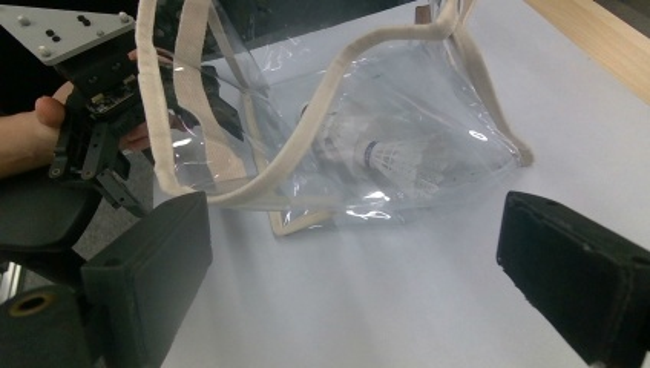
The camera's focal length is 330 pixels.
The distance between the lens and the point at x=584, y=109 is 332 mm.
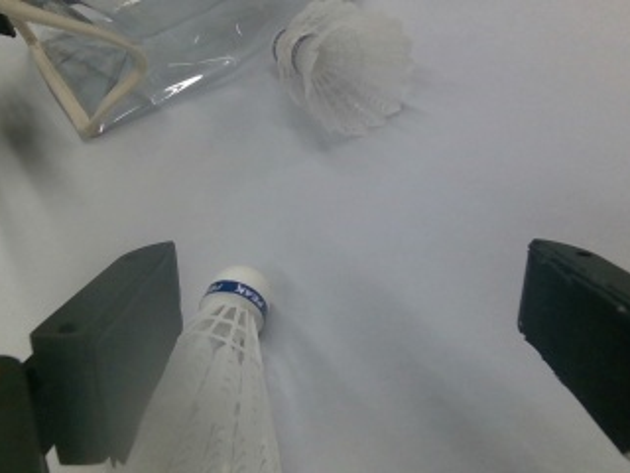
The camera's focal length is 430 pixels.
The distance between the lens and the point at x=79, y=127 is 287 mm.
